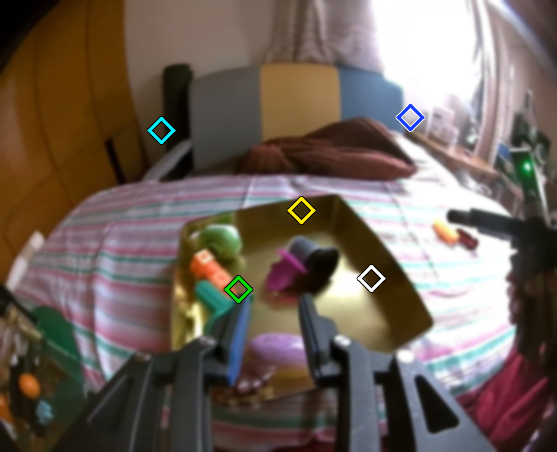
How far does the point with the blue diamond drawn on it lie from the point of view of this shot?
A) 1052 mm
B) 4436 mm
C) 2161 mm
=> A
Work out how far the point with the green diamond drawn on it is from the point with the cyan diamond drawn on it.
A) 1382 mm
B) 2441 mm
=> A
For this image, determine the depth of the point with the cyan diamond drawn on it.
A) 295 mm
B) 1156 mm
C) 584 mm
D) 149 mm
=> B
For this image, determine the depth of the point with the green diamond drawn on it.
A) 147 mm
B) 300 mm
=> B
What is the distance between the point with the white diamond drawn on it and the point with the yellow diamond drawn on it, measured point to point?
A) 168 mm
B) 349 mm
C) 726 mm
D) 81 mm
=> A
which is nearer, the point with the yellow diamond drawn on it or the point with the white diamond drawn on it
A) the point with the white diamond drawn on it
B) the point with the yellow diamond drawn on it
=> A
